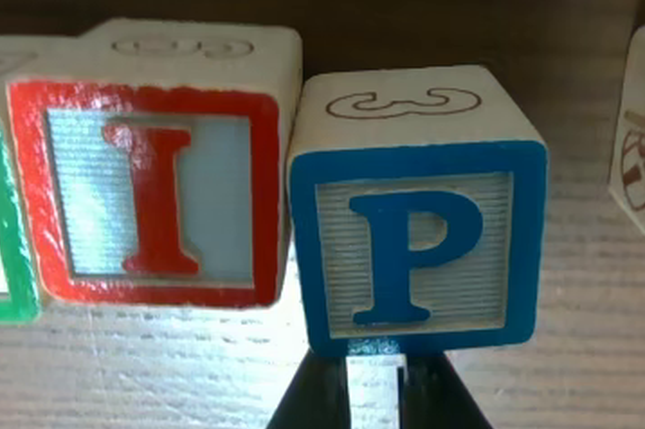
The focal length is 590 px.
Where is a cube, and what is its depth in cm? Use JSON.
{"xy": [418, 155], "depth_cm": 6.6}
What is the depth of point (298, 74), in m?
0.083
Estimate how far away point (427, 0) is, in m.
0.088
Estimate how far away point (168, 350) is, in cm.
11.4
